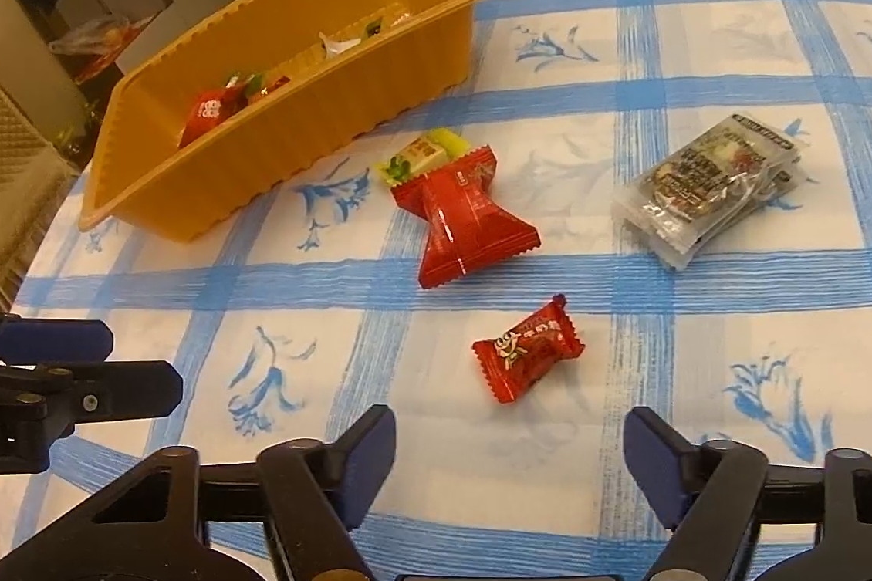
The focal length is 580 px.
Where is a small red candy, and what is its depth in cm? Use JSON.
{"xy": [526, 349], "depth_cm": 20.5}
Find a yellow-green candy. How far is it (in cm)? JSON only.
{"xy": [421, 153], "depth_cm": 29.1}
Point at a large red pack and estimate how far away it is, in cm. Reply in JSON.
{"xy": [467, 219], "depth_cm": 23.3}
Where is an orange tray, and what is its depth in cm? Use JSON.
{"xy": [278, 147], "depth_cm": 30.2}
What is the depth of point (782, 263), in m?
0.217
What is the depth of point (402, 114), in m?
0.335
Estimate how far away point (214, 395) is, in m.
0.250
